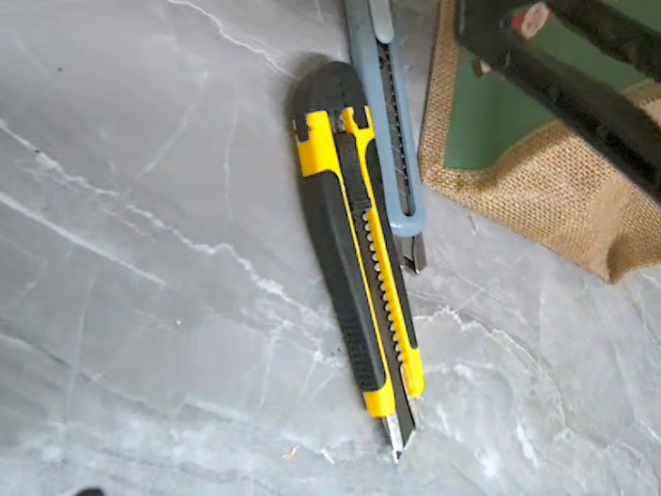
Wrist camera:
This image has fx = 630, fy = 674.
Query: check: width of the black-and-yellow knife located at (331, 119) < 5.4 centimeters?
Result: Yep.
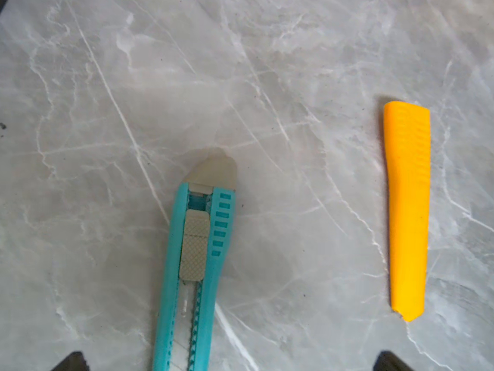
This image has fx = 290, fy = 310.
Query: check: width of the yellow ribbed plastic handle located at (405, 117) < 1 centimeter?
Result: Nope.
